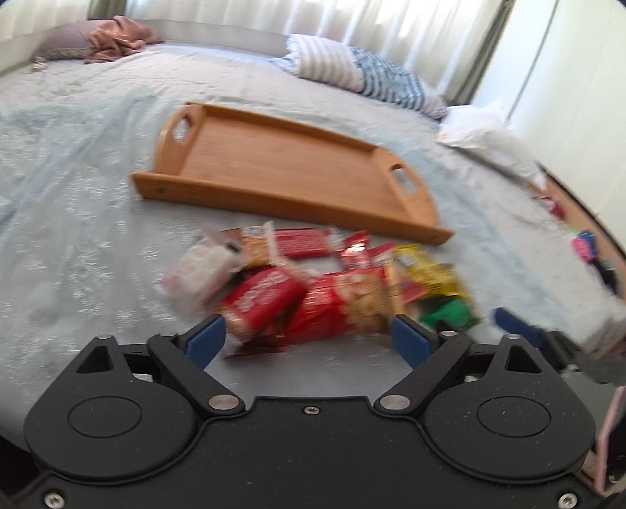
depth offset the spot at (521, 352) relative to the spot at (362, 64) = -1102 millimetres
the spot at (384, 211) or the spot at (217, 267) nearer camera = the spot at (217, 267)
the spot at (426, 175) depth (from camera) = 517 millimetres
